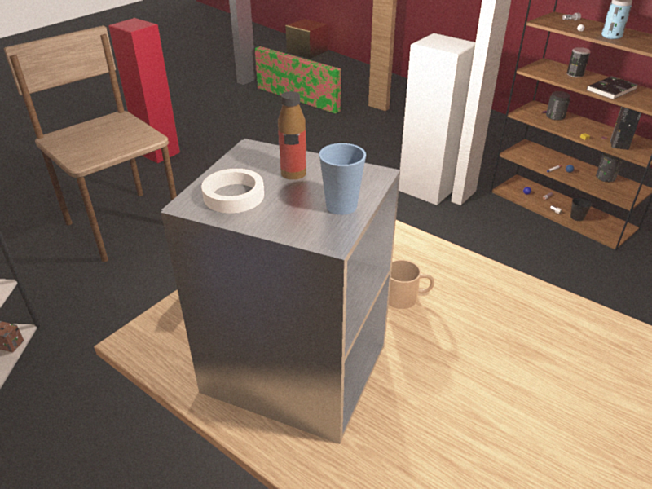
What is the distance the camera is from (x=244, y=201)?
0.919 m

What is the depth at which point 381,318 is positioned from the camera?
49.01 inches

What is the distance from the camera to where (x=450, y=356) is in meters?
1.280

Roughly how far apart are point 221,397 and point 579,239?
2.081m

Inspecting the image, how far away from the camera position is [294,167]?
991 millimetres

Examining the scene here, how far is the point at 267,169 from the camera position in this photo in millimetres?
1032

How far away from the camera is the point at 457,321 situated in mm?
1366

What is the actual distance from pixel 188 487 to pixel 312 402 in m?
0.873

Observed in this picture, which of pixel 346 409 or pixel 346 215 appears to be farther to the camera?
pixel 346 409

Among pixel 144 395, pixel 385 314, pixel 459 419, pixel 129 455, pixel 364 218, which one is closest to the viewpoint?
pixel 364 218

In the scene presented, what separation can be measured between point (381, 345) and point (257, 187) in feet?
1.728

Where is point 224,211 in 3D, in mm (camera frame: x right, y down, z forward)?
(-162, -53, 923)

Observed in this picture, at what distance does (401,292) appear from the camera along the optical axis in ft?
4.490

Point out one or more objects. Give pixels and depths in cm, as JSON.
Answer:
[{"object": "cup", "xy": [341, 176], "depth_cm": 86.7}, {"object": "bottle", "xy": [292, 137], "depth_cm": 95.5}, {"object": "mug", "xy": [409, 289], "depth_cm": 136.4}]

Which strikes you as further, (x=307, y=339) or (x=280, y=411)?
(x=280, y=411)

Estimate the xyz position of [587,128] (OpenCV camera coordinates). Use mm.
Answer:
(1187, -528, 2624)

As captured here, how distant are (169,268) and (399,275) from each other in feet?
4.539

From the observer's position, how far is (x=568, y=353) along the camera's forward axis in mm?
1287
